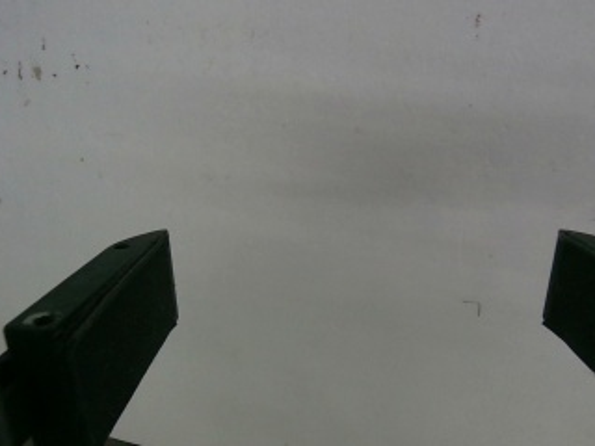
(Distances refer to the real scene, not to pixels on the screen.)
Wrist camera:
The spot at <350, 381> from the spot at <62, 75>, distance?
19.1 centimeters.
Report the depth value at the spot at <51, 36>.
19.1 centimeters.
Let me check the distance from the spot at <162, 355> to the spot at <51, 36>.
15.8 centimeters.
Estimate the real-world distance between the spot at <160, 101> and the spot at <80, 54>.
4.5 centimeters.
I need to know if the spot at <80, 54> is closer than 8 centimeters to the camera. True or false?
False.
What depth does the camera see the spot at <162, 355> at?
20.0 centimeters.
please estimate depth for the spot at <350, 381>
17.5 centimeters.
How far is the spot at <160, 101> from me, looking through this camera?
18.0 centimeters.
